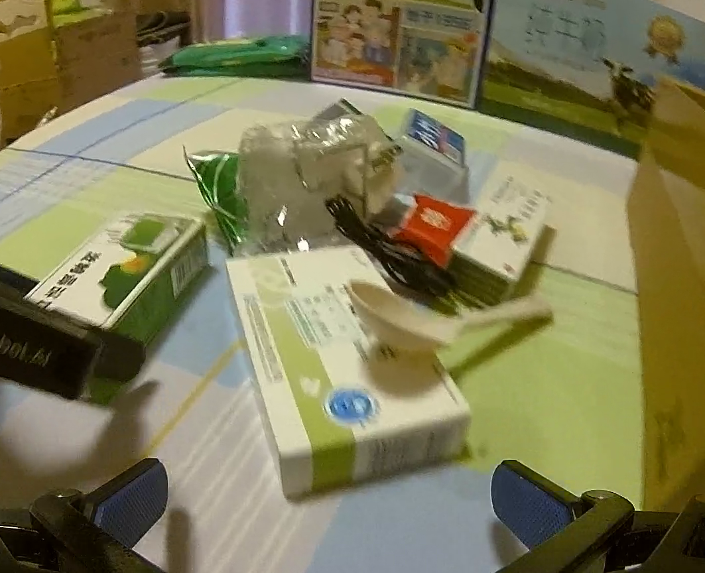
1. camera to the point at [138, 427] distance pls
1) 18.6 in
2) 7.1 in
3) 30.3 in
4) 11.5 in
2
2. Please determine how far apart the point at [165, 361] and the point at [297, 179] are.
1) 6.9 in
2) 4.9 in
2
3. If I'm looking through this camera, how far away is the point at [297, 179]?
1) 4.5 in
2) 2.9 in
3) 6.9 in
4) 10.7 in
4
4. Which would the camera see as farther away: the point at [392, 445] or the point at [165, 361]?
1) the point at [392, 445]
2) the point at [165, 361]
2
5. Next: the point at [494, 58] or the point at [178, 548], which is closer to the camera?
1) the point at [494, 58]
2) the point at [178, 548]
2
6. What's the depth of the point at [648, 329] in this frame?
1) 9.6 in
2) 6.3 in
1
